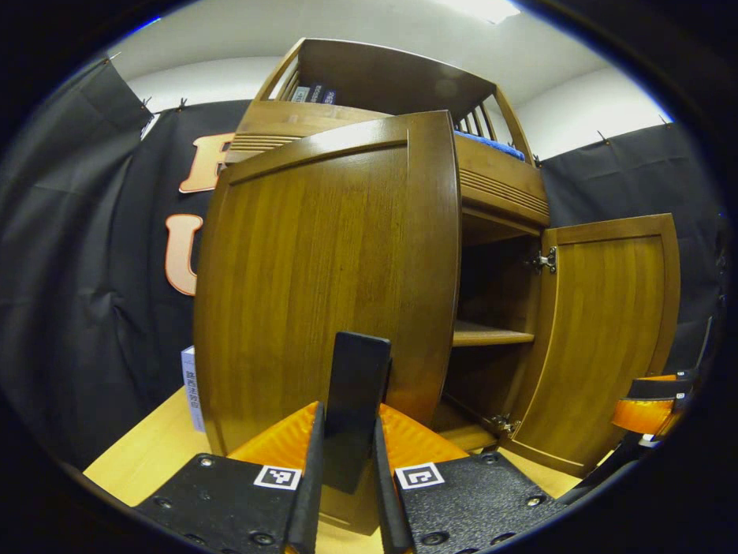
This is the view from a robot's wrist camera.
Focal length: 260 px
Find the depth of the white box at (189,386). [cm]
Around 42.2 cm
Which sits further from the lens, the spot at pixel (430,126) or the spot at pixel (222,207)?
The spot at pixel (222,207)
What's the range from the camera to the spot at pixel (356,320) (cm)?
Around 16.7 cm
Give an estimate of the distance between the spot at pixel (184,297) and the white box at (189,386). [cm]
Around 44.8 cm
